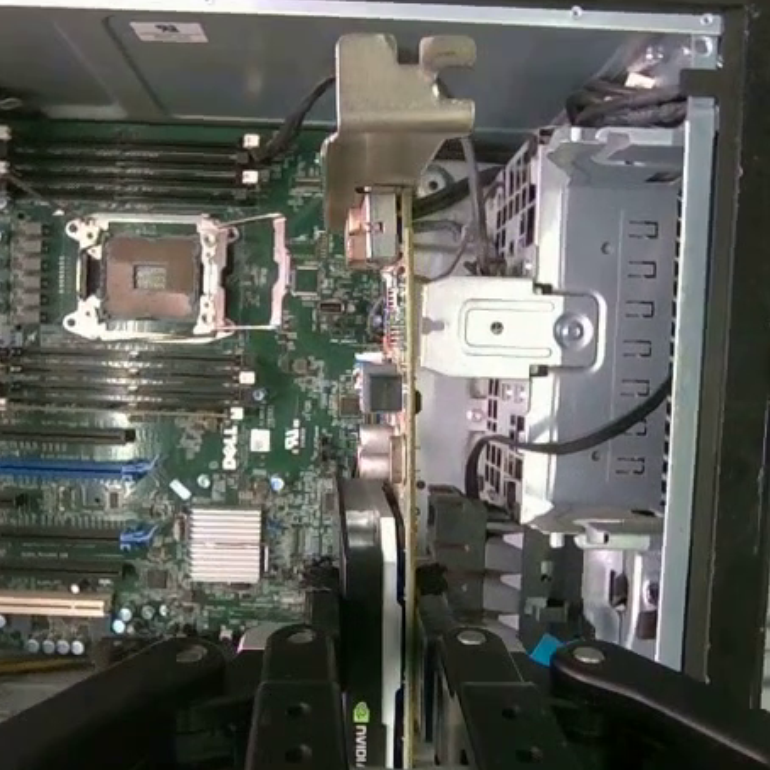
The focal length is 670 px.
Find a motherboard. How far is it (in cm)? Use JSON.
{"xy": [145, 316], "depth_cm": 39.7}
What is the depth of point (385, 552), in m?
0.135
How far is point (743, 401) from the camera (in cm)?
25.5
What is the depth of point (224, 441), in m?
0.403
